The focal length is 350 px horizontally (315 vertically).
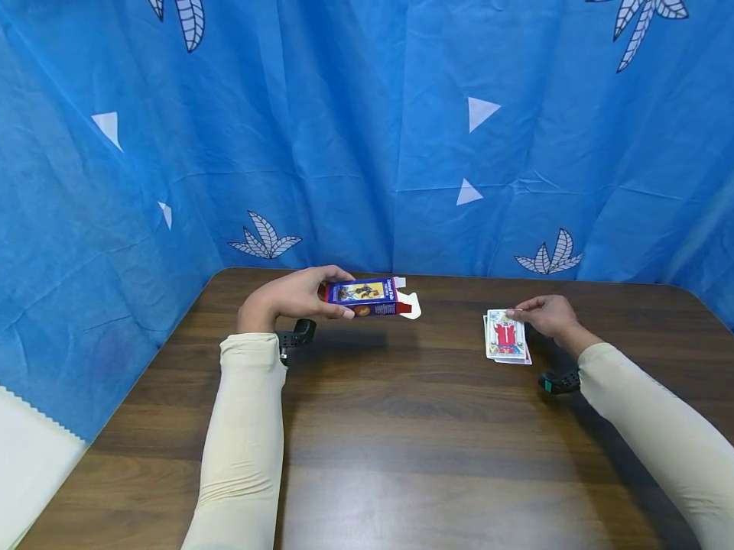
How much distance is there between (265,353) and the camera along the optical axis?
408mm

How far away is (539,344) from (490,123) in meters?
0.422

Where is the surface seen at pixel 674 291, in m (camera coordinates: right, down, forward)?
(0.635, 0.038, 0.694)

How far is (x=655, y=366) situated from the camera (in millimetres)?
560

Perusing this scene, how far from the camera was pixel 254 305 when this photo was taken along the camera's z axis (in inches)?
16.63

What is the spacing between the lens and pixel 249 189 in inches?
25.69

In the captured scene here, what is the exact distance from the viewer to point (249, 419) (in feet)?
1.261

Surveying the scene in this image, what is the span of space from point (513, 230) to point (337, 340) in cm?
40.1

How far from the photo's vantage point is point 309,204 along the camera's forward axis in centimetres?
65.2

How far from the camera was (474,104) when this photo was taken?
51.6cm

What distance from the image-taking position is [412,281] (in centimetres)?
72.2

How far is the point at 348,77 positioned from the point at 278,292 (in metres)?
0.342

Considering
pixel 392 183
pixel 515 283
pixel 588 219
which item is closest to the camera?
pixel 392 183

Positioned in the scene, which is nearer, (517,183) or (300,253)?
(517,183)

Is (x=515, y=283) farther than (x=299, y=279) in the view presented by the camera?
Yes

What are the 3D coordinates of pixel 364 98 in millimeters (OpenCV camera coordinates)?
(-3, -277, 499)

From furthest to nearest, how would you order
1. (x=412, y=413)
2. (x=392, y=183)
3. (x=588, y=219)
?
(x=588, y=219) → (x=392, y=183) → (x=412, y=413)

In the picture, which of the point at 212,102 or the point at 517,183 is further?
the point at 517,183

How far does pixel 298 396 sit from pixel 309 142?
1.453ft

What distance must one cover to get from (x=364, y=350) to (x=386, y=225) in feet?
0.864

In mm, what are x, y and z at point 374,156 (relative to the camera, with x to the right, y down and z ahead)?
(12, -210, 559)

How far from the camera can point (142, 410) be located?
51.4cm

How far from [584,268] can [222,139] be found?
740 mm
